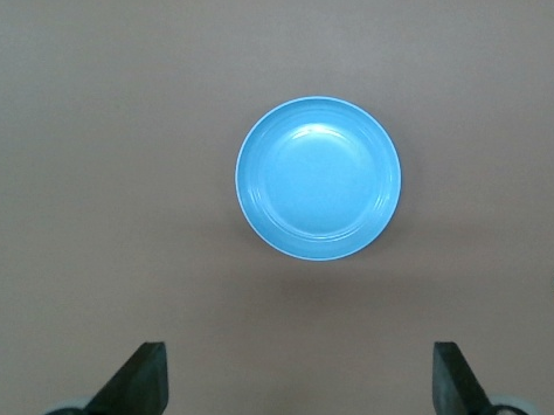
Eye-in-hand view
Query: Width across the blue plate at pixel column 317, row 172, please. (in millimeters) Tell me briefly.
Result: It measures about 196mm.
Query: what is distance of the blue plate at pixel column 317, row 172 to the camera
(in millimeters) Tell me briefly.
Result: I'd estimate 561mm.
